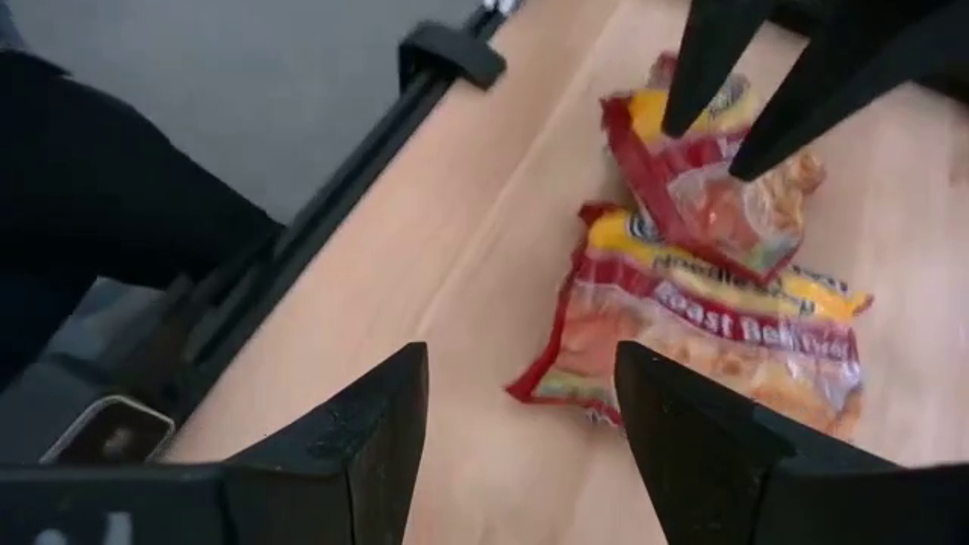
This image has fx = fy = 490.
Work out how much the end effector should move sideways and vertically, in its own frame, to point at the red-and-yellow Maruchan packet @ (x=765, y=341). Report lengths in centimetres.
right: 9.9 centimetres, then down: 3.4 centimetres
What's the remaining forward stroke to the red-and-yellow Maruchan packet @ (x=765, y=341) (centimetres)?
7.1 centimetres
